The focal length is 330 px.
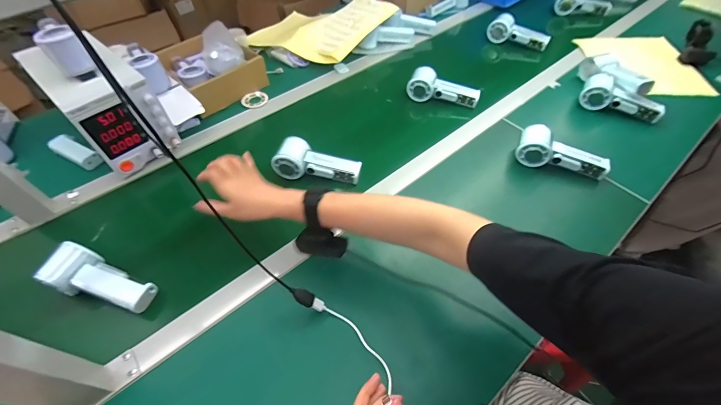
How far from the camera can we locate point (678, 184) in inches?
38.95

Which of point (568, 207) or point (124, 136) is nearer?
point (124, 136)

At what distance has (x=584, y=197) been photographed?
0.630 m

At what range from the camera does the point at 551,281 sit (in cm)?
28.6

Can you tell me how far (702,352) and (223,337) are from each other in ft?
1.523

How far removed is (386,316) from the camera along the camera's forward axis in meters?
0.444

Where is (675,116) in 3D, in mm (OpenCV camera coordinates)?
(647, -176, 674)

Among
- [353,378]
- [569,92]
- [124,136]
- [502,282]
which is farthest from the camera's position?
[569,92]

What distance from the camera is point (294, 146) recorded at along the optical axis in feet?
1.954

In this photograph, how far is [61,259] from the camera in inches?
17.82

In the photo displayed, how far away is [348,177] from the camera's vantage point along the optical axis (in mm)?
593

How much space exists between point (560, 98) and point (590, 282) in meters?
0.677

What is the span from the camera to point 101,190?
591mm

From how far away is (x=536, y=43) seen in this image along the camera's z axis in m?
0.882

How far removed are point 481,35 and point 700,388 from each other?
1162mm

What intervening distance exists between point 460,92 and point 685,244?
112.5 centimetres

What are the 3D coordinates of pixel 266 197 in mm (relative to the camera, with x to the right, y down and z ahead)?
(-125, -6, 440)

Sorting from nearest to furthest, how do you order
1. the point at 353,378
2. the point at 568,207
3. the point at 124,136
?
the point at 353,378 → the point at 124,136 → the point at 568,207

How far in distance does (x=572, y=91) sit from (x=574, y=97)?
1.8 cm

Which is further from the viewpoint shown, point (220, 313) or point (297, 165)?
point (297, 165)

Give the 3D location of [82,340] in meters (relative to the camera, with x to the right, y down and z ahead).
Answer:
(-0.652, 0.323, 0.770)

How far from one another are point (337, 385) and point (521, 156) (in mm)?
494

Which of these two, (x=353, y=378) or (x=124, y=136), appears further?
(x=124, y=136)
